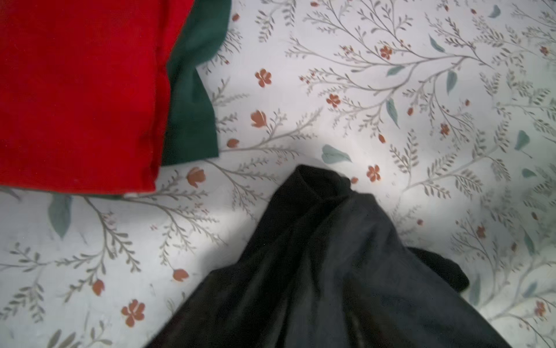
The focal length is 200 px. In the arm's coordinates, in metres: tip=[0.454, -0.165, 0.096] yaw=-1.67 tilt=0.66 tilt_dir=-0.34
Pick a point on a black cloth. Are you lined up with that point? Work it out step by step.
Black cloth: at (325, 283)
Going straight down, the gripper lands at: (259, 253)
Error right in the picture ≈ 0.023 m
Error up in the picture ≈ 0.002 m
Picture right, in the arm's axes = (cos(yaw), sin(yaw)) = (cos(-1.67), sin(-1.67)) = (-0.099, -0.995)
Picture up, in the arm's axes = (-sin(yaw), cos(yaw)) = (0.995, -0.099)
Move = error right × picture right + error up × picture up = 0.023 × (-0.099, -0.995) + 0.002 × (0.995, -0.099) = (0.000, -0.023) m
Target = tip + move = (0.454, -0.165) + (0.000, -0.023) = (0.454, -0.188) m
Distance to move = √(0.000² + (-0.023)²) = 0.023 m
Lined up (within 0.02 m)? 0.023 ≥ 0.02, so no
